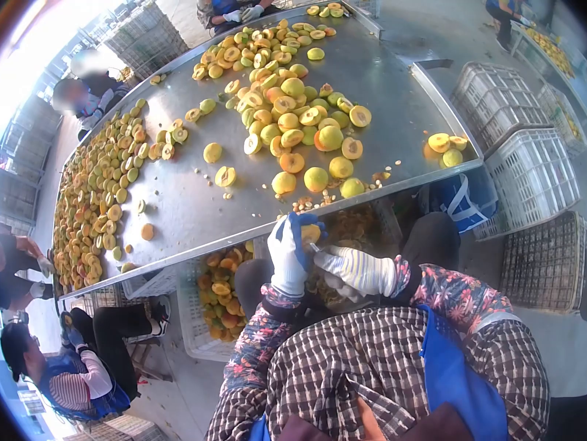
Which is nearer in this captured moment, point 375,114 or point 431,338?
point 431,338

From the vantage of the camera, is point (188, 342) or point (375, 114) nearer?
point (375, 114)

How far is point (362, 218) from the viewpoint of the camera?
0.774 metres

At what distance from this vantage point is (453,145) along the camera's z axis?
0.484 meters

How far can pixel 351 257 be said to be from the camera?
322 millimetres

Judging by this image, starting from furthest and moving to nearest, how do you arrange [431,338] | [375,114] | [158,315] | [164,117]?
[158,315]
[164,117]
[375,114]
[431,338]

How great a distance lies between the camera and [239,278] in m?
0.482

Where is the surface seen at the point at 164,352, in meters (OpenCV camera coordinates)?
(-0.743, 0.738, 0.964)

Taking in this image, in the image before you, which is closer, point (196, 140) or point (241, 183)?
point (241, 183)

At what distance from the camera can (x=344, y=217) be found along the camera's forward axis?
2.599 ft

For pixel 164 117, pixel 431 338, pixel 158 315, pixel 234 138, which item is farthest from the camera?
pixel 158 315

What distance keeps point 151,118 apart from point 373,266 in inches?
43.46

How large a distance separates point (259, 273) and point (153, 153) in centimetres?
63.7

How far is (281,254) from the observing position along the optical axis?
362mm

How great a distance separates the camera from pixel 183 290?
746 mm

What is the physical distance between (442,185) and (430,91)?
0.332m

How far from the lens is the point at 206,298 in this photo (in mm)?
803

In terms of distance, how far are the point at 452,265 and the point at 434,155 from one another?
1.052 ft

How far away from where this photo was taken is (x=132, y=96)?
935 mm

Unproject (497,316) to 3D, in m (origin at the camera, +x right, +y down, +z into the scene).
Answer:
(0.289, 0.134, 0.197)

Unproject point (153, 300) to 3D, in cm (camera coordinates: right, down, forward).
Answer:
(-76.9, 42.7, 99.4)

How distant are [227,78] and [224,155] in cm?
43.0

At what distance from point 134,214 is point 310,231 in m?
0.708
